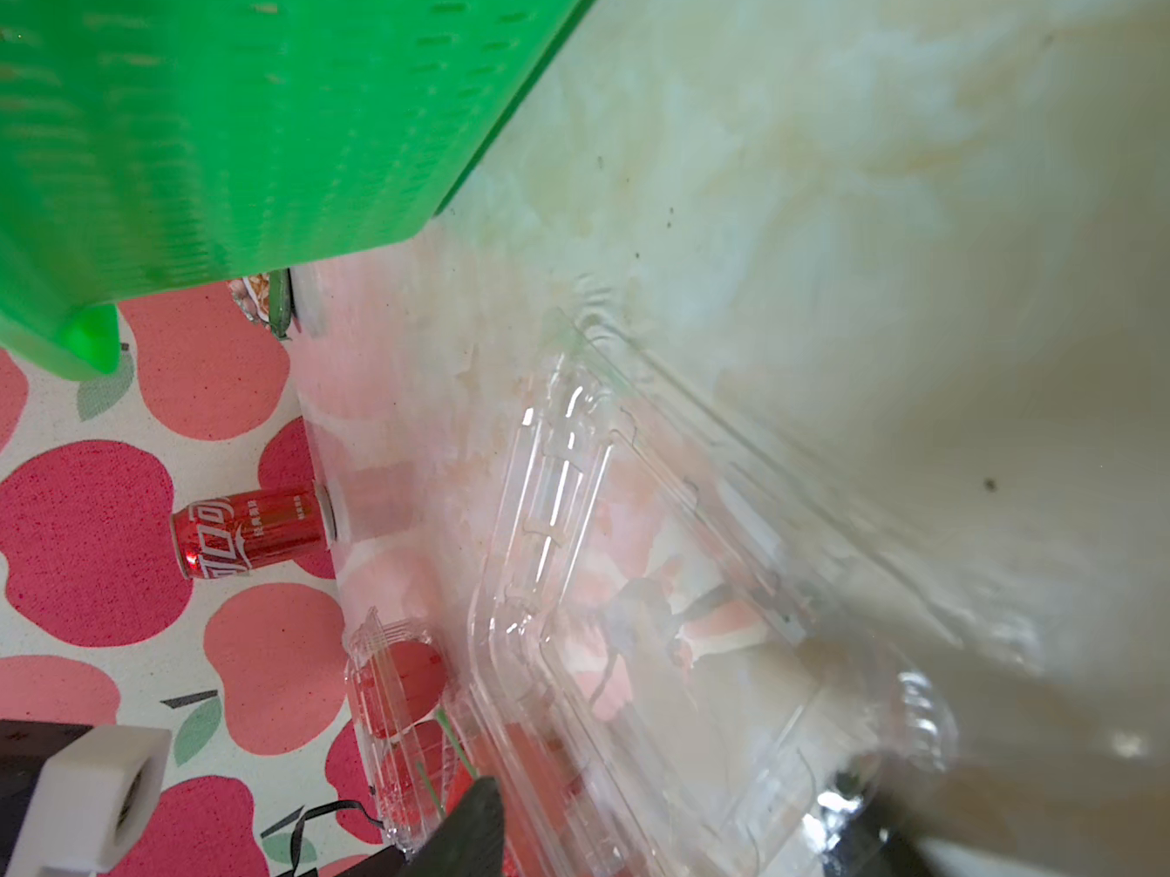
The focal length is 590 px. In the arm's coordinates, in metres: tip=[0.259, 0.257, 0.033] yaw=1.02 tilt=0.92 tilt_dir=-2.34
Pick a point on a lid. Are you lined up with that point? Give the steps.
Lid: at (674, 697)
Where the gripper would land, going straight down: (759, 753)
Offset right in the image ~ -0.025 m
Offset up in the image ~ -0.002 m
Image right, in the arm's axes = (cos(yaw), sin(yaw)) = (cos(1.02), sin(1.02)) = (0.523, 0.852)
Image up, in the arm's axes = (-sin(yaw), cos(yaw)) = (-0.852, 0.523)
Move = offset right * image right + offset up * image up = -0.025 * (0.523, 0.852) + (-0.002) * (-0.852, 0.523) = (-0.011, -0.022) m
Target = tip + move = (0.259, 0.257) + (-0.011, -0.022) = (0.248, 0.235) m
Length of the move = sqrt((-0.011)**2 + (-0.022)**2) = 0.025 m
Lined up (within 0.02 m)? 0.025 >= 0.02, so no
